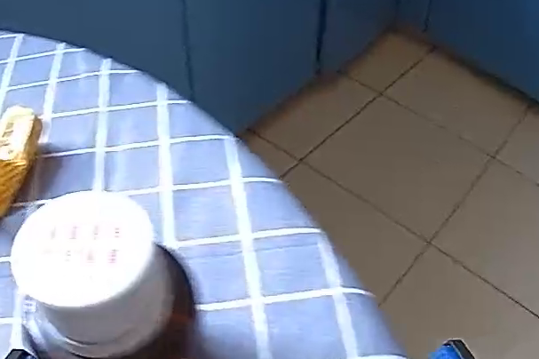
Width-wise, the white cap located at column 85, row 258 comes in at 0.028m.
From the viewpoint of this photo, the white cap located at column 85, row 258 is 0.105m away.
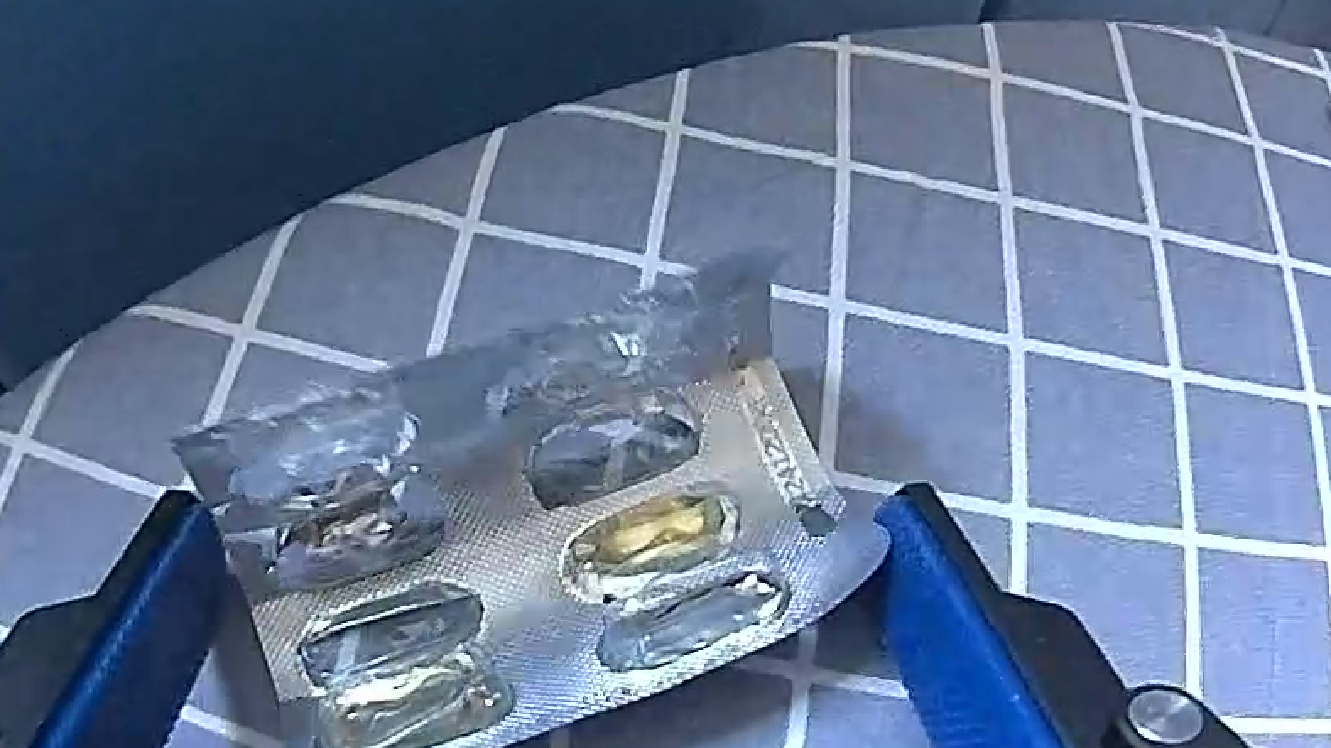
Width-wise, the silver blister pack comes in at 0.044m.
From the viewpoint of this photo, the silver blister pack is 0.116m away.
